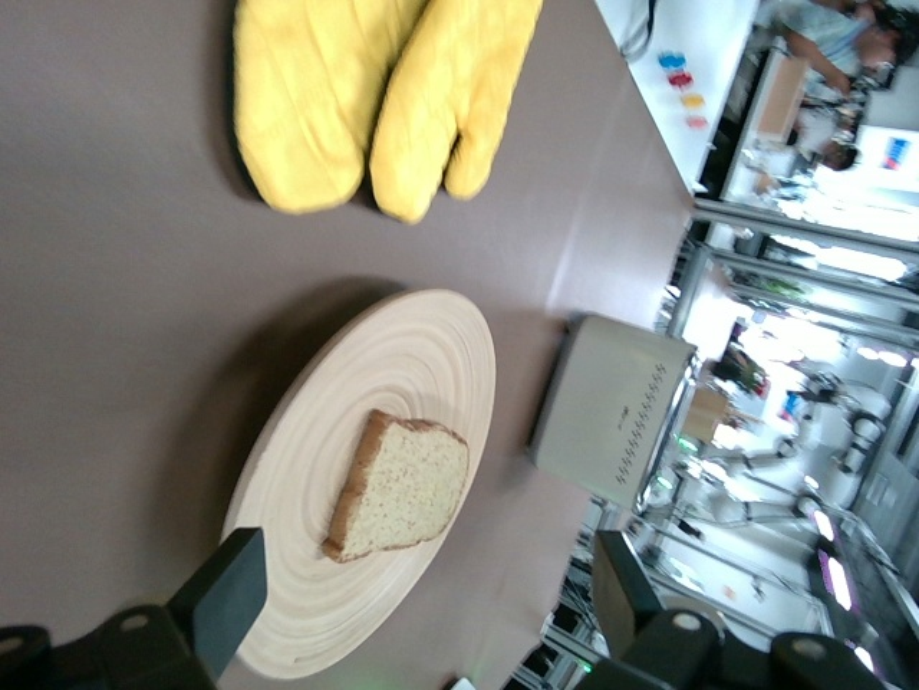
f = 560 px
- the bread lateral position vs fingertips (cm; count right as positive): -4
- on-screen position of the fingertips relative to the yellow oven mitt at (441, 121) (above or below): below
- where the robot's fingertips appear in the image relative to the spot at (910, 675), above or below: above
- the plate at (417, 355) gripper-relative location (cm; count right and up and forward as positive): [-3, 3, 28]
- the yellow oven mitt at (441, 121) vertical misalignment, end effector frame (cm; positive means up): 19
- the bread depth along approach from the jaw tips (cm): 29
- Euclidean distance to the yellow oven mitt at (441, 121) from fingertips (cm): 27
